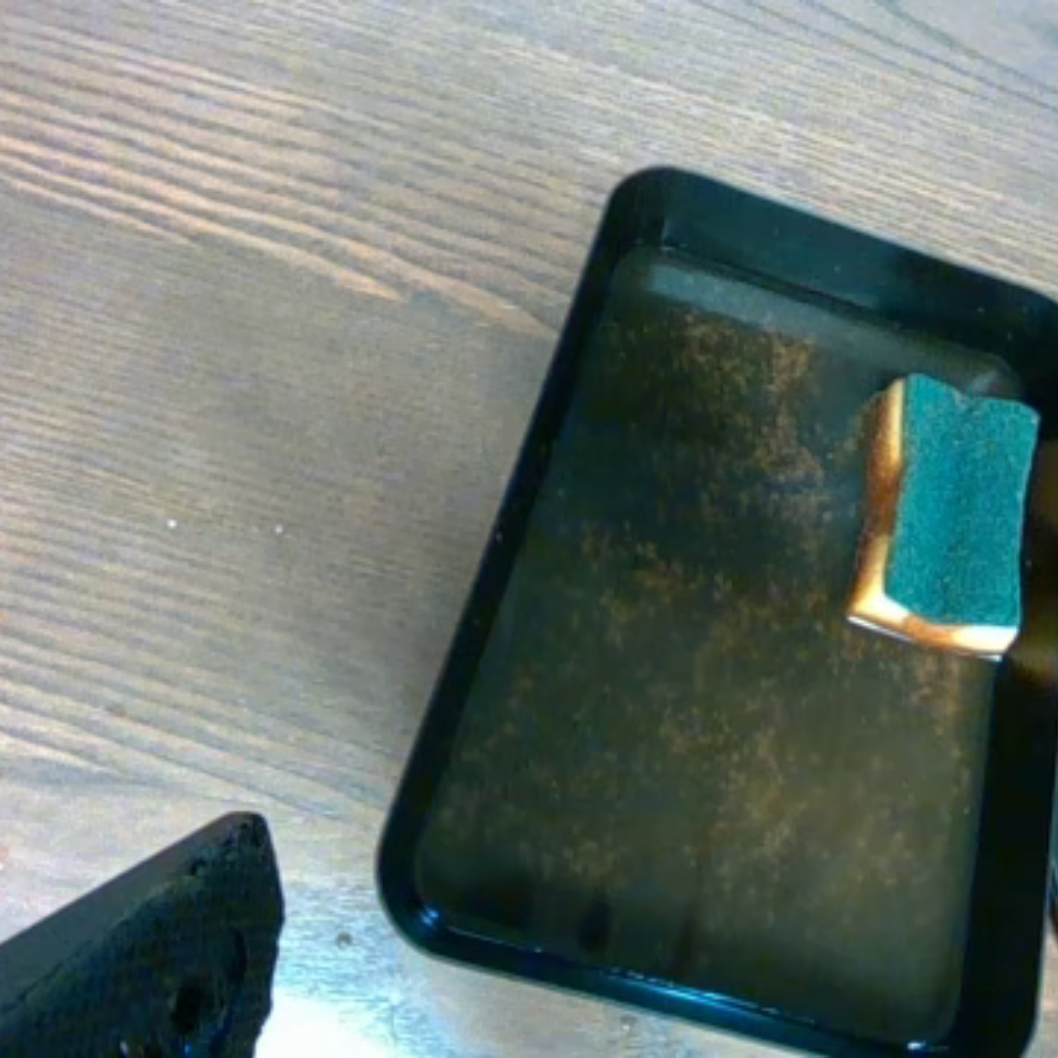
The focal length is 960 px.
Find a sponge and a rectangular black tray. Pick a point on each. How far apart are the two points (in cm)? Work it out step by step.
Sponge: pixel (950, 445), depth ≈ 33.5 cm
Rectangular black tray: pixel (721, 821), depth ≈ 29.9 cm
Difference in the image plane ≈ 14.6 cm
Depth difference = 33.5 − 29.9 = 3.6 cm
Distance = √(difference in the image plane² + depth difference²) = √(14.6² + 3.6²) = 15.0 cm
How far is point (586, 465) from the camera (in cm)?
33.4
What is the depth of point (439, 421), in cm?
33.4
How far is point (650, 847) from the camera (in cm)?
29.3
